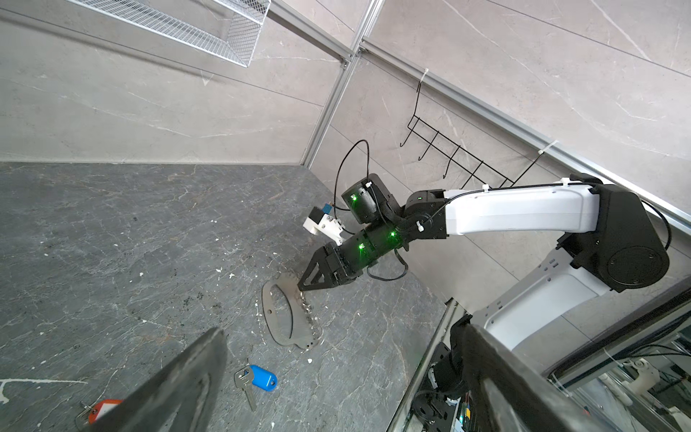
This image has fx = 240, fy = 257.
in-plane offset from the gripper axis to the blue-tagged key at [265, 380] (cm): 11.4 left, 28.3 down
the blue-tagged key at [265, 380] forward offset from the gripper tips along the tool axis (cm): 14.8
